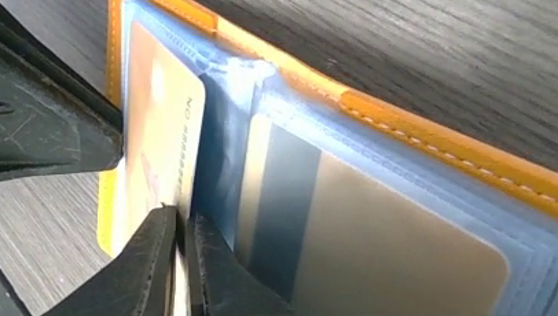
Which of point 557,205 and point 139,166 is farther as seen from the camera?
point 139,166

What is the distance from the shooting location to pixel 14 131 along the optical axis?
6.49 inches

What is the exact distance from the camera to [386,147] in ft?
0.376

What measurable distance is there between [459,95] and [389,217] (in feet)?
0.095

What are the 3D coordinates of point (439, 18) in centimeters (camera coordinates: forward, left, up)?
(11.9, -3.0, 2.7)

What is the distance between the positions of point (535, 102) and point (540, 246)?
2.9cm

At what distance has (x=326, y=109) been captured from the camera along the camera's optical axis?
12.4cm

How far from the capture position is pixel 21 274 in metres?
0.285

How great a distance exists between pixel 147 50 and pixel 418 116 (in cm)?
7.3

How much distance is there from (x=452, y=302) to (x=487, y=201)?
0.059 feet

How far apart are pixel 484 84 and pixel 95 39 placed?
12.9cm

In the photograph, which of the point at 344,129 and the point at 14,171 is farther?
the point at 14,171

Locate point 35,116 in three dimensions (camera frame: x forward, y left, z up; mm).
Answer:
(163, 70, 12)

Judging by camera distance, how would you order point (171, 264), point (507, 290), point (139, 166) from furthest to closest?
point (139, 166) > point (171, 264) > point (507, 290)

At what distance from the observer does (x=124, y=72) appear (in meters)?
0.173

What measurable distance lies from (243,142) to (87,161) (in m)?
0.067

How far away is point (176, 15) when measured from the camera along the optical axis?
0.157 meters

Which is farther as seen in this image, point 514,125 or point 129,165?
point 129,165

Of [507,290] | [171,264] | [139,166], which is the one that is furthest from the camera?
[139,166]

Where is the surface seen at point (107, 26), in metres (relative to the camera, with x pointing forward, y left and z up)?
(0.186, 0.055, 0.042)

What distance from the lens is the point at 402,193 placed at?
107 millimetres

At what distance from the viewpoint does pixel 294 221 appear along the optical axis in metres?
0.124

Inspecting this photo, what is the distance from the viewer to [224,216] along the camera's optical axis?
0.138 meters
